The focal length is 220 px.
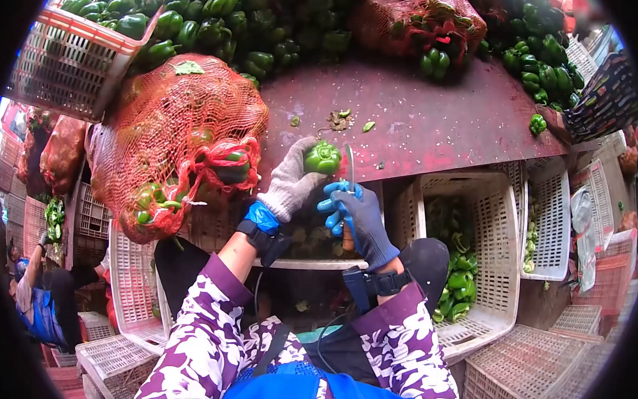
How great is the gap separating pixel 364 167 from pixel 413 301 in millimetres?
283

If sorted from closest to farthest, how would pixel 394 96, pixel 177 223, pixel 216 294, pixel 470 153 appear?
pixel 216 294, pixel 177 223, pixel 470 153, pixel 394 96

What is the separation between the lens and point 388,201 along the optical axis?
2.449 ft

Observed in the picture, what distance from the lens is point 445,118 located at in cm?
45.6

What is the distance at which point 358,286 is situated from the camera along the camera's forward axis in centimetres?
31.2

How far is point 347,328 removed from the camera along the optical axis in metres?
0.349

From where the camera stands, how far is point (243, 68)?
49.0cm

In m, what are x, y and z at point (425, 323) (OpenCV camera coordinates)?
(0.153, 0.184, 0.252)

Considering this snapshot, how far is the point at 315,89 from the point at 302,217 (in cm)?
37.0

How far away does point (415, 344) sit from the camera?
0.241 metres

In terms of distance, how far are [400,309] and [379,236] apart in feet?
0.374

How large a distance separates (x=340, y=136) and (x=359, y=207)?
0.222 metres

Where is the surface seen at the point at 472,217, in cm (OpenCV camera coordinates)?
(58.5, 7.7, 67.9)

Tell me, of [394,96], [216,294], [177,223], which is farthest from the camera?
[394,96]

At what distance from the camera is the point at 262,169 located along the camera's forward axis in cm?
47.5

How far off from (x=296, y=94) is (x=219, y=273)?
0.453m

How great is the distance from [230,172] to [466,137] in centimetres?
55.1

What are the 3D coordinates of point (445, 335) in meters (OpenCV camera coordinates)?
(0.391, 0.430, 0.494)

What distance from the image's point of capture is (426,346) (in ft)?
0.769

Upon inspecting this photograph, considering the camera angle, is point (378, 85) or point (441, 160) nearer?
point (441, 160)

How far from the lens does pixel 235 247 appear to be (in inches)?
12.83

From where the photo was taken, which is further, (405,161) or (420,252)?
(405,161)

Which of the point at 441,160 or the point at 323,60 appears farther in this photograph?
the point at 323,60
